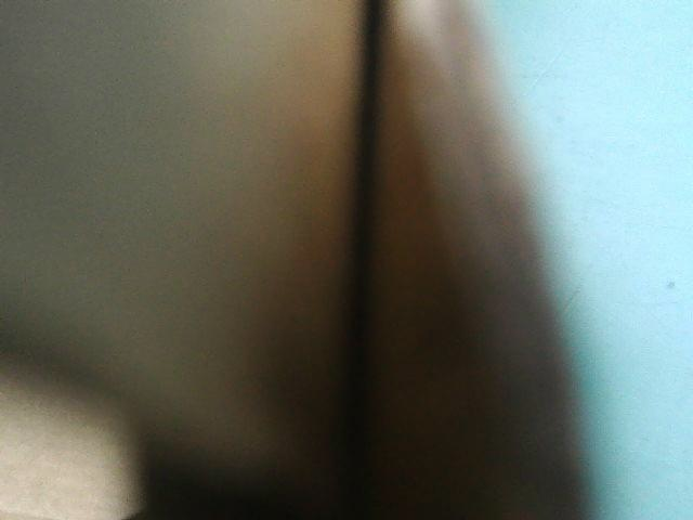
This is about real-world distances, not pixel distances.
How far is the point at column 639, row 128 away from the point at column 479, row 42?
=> 8.5 cm
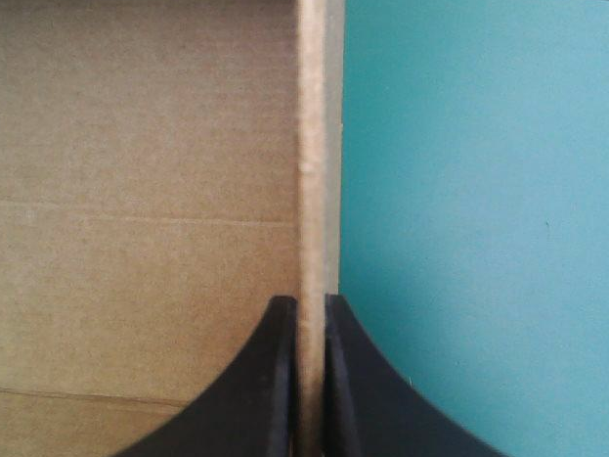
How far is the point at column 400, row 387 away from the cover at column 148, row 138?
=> 14.2 cm
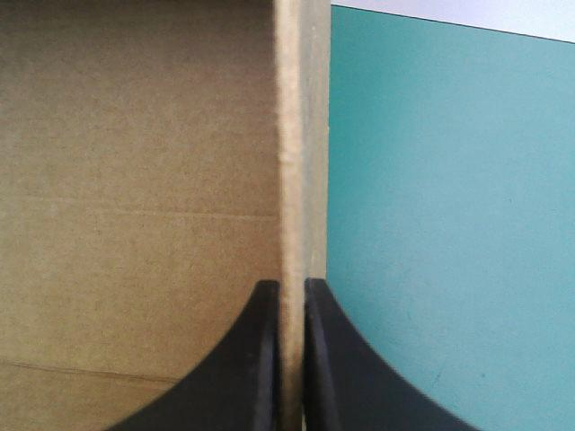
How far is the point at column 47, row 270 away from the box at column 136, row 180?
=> 6.0 cm
